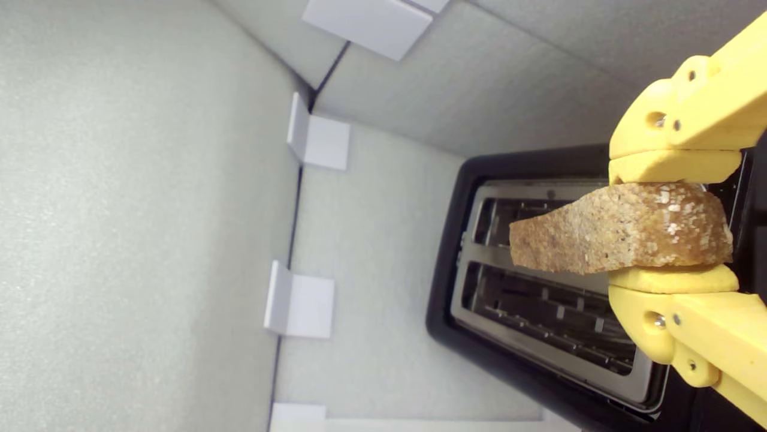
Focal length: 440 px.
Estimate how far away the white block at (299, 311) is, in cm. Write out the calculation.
True size ≈ 6.9 cm
Edge pixels: (296, 336), (304, 275)
Apparent size = √((304 − 296)² + (336 − 275)²) = 62 px
Depth = focal length × true size ÷ apparent size = 440 × 6.9 ÷ 62 = 49.0 cm
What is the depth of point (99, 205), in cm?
32.5
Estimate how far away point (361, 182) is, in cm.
59.1
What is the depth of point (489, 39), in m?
0.455
